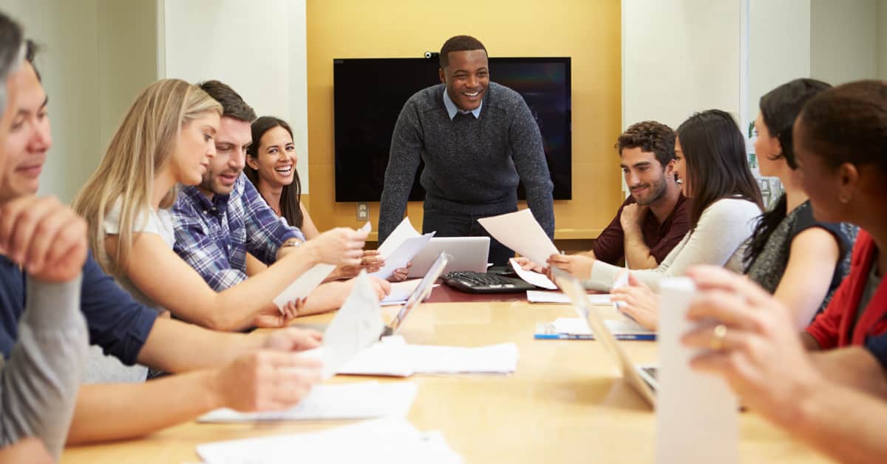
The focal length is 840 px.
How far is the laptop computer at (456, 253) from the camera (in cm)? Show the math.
Edge pixels: (412, 259), (489, 251)
Actual span ≈ 26.5 cm
Span in pixels = √((489 - 412)² + (259 - 251)²) = 77 px
Depth = focal length · actual span / span in pixels = 840 · 26.5 / 77 = 289.1 cm
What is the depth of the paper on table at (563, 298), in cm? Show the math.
Edge pixels: (526, 296), (610, 299)
Actual span ≈ 23.3 cm
Span in pixels = √((610 - 526)² + (299 - 296)²) = 84 px
Depth = focal length · actual span / span in pixels = 840 · 23.3 / 84 = 233.0 cm
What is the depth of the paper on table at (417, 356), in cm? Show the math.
Edge pixels: (347, 361), (518, 361)
Actual span ≈ 30.5 cm
Span in pixels = 518 - 347 = 171 px
Depth = focal length · actual span / span in pixels = 840 · 30.5 / 171 = 149.8 cm
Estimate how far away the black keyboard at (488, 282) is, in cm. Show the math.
Edge pixels: (442, 282), (527, 282)
Actual span ≈ 26.0 cm
Span in pixels = 527 - 442 = 85 px
Depth = focal length · actual span / span in pixels = 840 · 26.0 / 85 = 256.9 cm
